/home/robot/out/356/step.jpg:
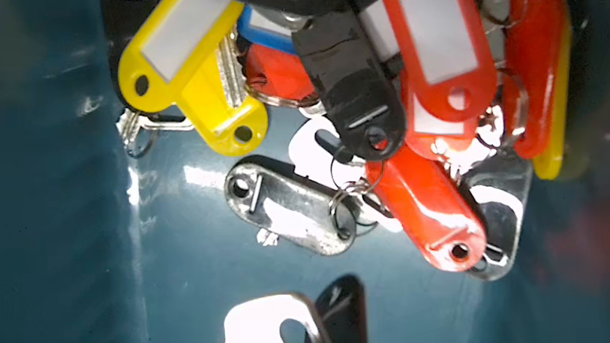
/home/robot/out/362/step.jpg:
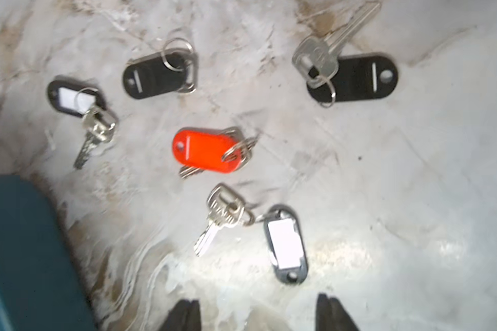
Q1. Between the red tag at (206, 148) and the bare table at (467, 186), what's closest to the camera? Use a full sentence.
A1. In the depth comparison of the red tag at (206, 148) and the bare table at (467, 186), the closer one is the bare table.

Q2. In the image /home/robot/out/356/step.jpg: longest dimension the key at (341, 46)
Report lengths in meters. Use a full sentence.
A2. The span of the key at (341, 46) along its longest direction is 0.043 m.

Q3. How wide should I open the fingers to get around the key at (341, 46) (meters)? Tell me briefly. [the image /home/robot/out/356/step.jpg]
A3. Measured across, the key at (341, 46) comes to 0.021 m.

